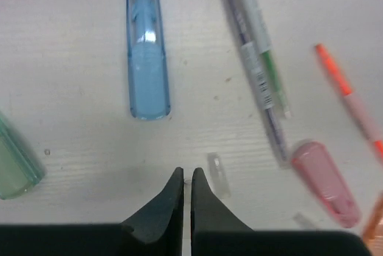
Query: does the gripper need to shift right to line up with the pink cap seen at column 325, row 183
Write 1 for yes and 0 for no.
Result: 1
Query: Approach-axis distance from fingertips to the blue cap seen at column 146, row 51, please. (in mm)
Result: Roughly 83 millimetres ahead of the tips.
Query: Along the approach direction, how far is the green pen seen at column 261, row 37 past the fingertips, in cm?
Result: Roughly 10.8 centimetres ahead of the tips.
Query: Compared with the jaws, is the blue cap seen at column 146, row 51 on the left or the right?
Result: Left, that's it.
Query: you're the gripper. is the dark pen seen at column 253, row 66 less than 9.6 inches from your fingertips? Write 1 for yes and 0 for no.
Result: 1
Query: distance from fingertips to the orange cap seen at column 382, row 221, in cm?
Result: Close to 19.8 centimetres.
